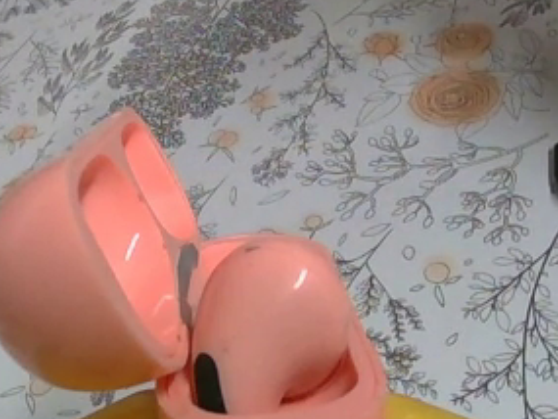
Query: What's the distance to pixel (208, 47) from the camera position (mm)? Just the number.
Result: 409
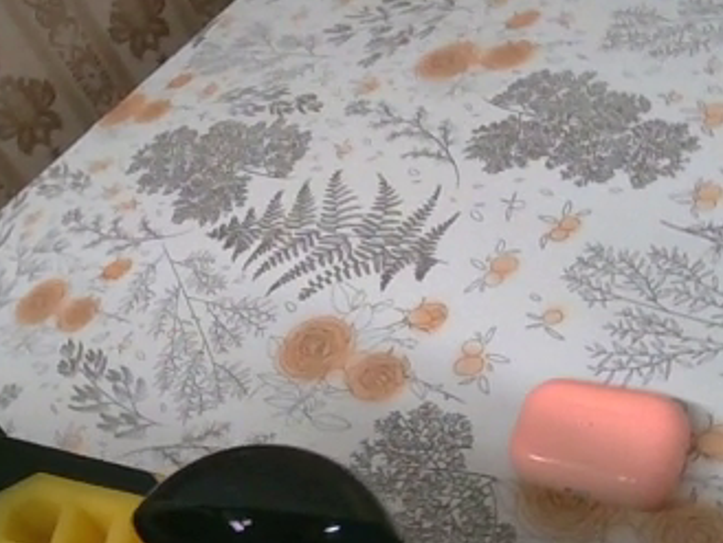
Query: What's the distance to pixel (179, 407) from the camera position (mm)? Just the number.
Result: 427
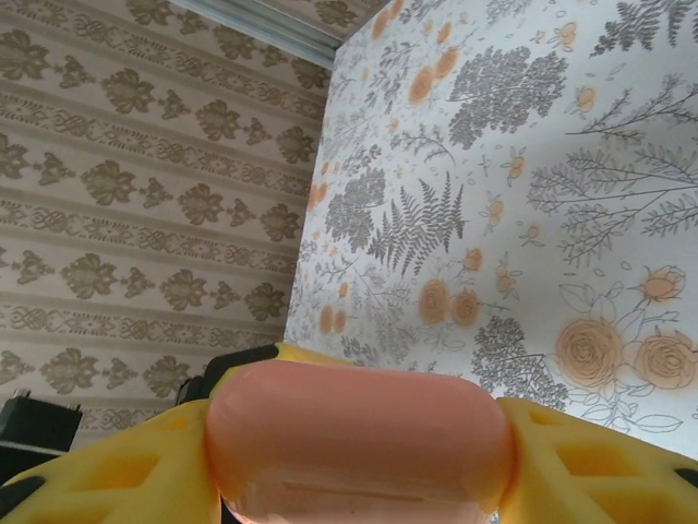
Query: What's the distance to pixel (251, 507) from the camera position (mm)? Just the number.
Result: 77
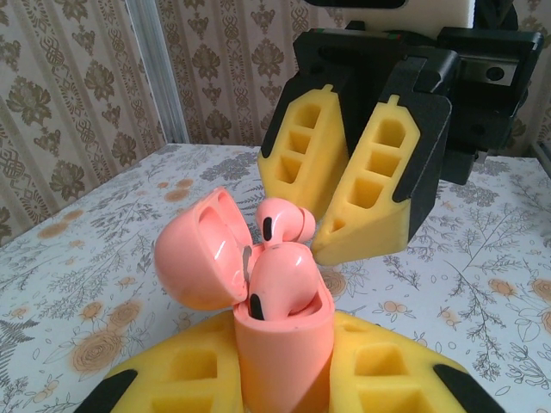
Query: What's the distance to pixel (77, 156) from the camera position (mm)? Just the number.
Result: 596
